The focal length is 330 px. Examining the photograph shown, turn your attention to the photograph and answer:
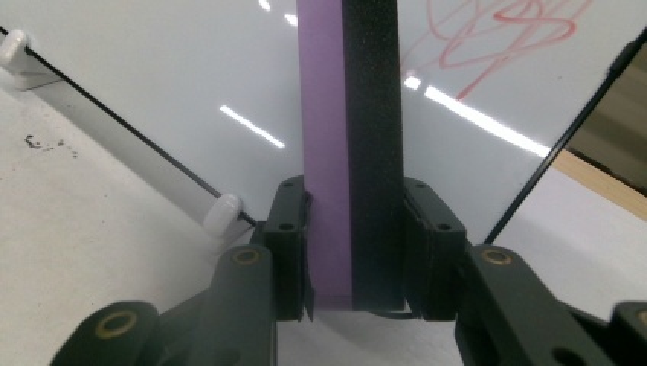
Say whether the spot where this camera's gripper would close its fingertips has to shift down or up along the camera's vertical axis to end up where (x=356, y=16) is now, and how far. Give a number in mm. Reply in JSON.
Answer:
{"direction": "up", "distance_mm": 48}

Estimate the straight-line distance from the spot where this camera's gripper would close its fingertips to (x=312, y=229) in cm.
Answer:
2.7

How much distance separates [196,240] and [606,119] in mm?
1552

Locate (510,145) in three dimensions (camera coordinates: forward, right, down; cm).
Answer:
(13.6, 7.7, -1.5)

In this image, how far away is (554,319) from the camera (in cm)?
5.1

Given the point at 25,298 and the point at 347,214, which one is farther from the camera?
the point at 25,298

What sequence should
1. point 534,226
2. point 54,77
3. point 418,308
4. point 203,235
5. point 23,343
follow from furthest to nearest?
1. point 534,226
2. point 54,77
3. point 203,235
4. point 23,343
5. point 418,308

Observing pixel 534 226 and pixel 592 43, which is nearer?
pixel 592 43

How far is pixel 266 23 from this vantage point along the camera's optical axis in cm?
15.7

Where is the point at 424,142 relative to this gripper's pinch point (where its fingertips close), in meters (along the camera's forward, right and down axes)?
(0.031, 0.035, -0.024)

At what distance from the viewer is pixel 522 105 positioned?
5.33 inches

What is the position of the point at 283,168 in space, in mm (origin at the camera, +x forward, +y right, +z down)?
(156, -19, -7)

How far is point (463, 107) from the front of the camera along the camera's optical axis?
140 millimetres

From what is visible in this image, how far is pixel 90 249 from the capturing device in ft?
0.517

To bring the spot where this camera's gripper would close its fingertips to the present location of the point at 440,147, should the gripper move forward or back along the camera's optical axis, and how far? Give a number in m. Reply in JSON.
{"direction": "forward", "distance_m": 0.030}

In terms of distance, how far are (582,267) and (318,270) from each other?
0.828 feet

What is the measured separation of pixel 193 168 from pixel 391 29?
0.398 feet

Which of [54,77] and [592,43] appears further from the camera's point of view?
[54,77]

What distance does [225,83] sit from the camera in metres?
0.162

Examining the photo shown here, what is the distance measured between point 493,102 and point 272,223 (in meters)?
0.112

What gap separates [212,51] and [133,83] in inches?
1.94

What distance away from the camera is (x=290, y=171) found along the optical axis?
15.5cm

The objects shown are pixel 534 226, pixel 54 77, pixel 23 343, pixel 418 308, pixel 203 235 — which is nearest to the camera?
pixel 418 308

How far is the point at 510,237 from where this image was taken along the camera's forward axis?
0.802ft

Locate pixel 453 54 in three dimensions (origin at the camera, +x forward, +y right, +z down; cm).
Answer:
(14.1, 5.6, -5.5)

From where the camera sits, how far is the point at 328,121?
0.281 feet

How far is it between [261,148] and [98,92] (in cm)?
10.3
